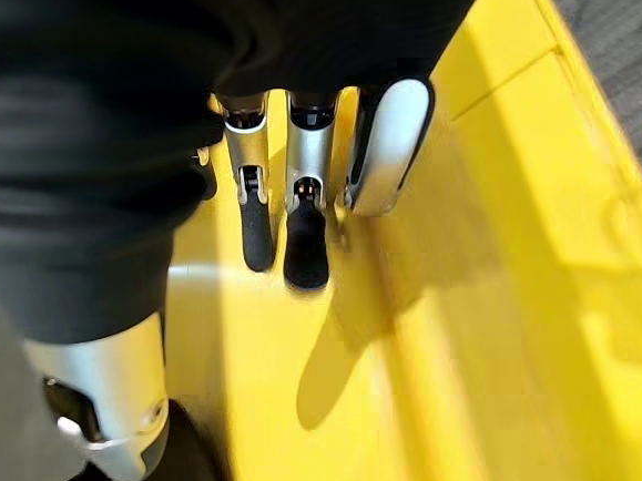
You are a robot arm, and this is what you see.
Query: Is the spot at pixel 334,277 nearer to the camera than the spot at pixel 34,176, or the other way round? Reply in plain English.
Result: The nearer one is the spot at pixel 34,176.
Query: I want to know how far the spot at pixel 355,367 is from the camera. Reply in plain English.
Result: Estimated at 0.146 m.
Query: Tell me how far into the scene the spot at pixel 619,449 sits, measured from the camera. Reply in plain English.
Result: Somewhere near 0.114 m.
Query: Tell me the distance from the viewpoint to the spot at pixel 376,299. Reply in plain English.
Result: Roughly 0.153 m from the viewpoint.
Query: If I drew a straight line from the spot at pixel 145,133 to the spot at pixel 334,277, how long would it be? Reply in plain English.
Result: Straight line: 0.122 m.
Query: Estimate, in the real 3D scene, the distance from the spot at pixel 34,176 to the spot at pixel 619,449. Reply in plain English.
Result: Best guess: 0.166 m.
